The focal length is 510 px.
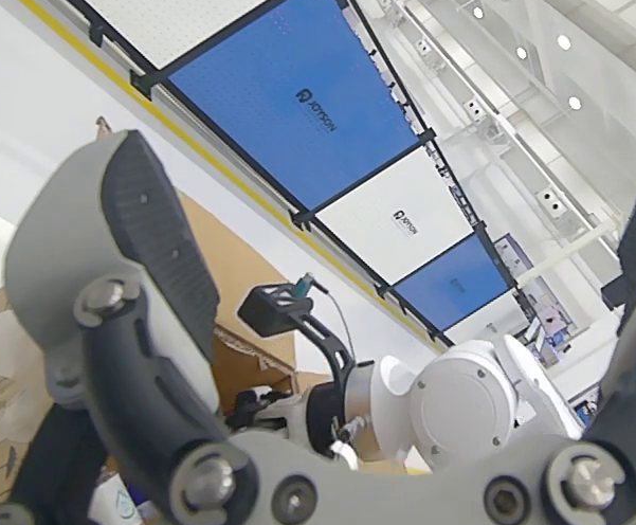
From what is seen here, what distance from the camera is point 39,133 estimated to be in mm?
1749

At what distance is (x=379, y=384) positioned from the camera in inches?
16.12

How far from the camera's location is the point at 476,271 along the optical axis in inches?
190.60

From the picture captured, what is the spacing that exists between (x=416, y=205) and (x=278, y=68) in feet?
5.630

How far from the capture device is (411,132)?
11.024 ft

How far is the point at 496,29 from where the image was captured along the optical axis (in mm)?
7234

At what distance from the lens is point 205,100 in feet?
9.047

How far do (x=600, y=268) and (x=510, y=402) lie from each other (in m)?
7.431

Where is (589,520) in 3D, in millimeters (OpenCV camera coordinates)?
(29, 28, 57)

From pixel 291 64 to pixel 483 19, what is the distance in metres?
5.970

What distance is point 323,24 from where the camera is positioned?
2.557 meters

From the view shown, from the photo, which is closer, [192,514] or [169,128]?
[192,514]

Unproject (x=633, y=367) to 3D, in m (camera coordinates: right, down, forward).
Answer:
(0.050, 0.017, 0.078)

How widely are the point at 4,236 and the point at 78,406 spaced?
57.1cm

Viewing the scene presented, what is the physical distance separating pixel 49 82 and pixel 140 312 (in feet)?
7.129

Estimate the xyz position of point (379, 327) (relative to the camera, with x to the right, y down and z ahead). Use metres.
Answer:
(0.499, 0.512, 4.223)

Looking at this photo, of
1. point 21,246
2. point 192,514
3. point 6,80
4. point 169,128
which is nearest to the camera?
point 192,514

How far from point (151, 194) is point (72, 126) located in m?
2.075

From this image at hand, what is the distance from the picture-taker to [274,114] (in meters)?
2.954

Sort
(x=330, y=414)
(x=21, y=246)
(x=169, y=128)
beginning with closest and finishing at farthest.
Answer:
1. (x=21, y=246)
2. (x=330, y=414)
3. (x=169, y=128)

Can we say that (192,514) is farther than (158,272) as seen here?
No

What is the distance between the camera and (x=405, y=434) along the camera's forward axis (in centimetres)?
39.7
